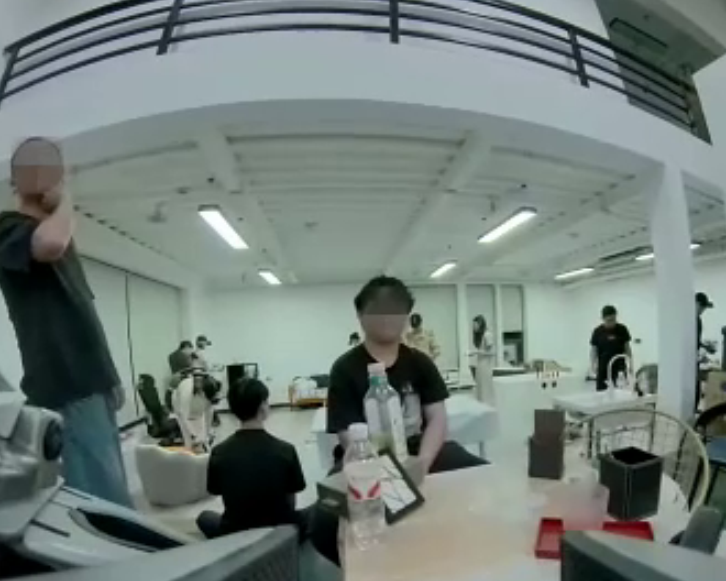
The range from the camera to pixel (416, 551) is 17.2 in.
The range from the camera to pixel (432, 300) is 208.7 in.
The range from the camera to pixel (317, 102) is 72.5 in.
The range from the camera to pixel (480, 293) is 199.9 in.
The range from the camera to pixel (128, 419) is 152.8 in.
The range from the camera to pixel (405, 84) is 73.7 in.
